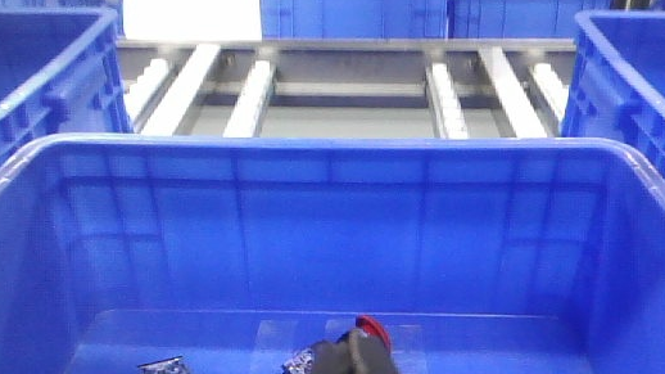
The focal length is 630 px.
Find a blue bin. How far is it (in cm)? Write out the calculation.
Pixel: (304, 5)
Edges: (261, 5), (446, 5)
Span in the image = 446 − 261 = 185 px
Real span ≈ 42.5 cm
Distance from the camera = focal length × real span / span in the image = 630 × 42.5 / 185 = 144.7 cm
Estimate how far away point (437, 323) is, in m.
0.527
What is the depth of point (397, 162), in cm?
45.7
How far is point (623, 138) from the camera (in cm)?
57.6
